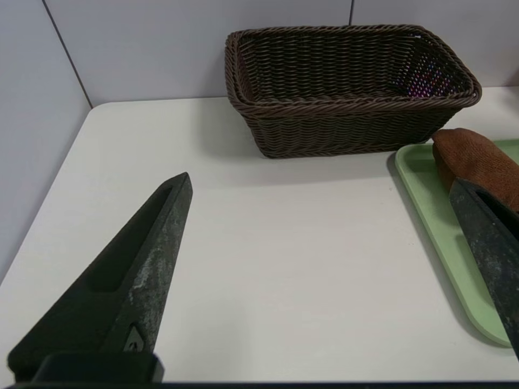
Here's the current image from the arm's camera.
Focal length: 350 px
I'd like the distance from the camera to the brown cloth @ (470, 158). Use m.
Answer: It's about 0.376 meters away.
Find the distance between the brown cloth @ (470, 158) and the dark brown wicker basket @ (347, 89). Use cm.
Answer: Just about 24.8 centimeters.
